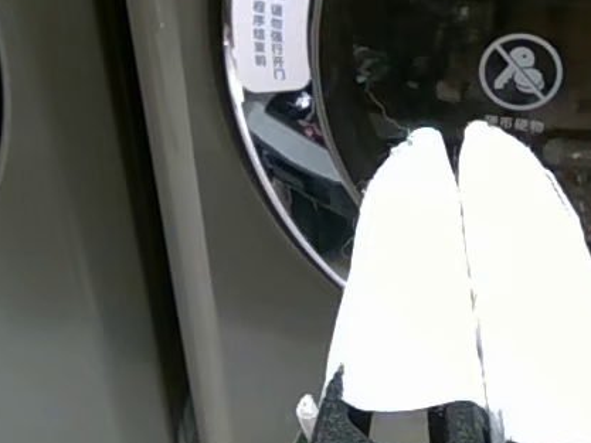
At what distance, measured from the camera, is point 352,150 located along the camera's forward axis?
62.2cm

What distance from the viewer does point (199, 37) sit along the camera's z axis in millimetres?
605

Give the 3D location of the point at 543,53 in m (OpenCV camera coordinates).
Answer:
(0.156, -0.107, 0.571)

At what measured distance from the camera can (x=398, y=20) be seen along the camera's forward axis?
1.871 ft

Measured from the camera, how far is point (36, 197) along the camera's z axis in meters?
0.726

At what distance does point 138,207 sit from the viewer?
0.763 m

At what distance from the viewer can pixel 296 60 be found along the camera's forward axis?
0.588 m

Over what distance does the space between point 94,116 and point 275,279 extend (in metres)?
0.181

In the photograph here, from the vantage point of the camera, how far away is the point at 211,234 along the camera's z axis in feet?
2.314

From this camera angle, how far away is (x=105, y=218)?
0.751 meters

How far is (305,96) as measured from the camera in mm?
603

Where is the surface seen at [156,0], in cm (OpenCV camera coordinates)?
(-8.9, -14.3, 60.4)

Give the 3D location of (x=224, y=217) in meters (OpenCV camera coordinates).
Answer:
(-0.051, -0.004, 0.692)

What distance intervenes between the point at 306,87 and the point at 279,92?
0.73 inches
